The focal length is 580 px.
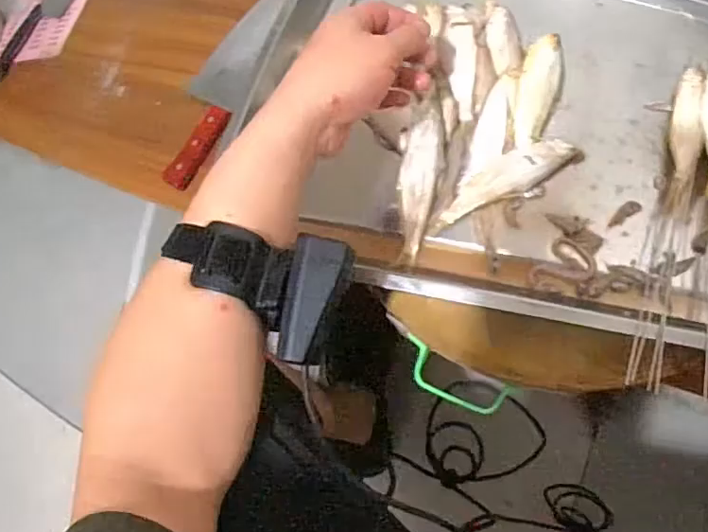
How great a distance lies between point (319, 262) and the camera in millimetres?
326

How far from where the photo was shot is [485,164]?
0.486 meters

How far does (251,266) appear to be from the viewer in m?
0.323

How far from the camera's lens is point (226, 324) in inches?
11.78

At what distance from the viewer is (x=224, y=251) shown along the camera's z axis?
0.318m

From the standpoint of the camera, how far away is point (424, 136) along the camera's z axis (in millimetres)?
499

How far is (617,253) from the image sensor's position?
0.447m
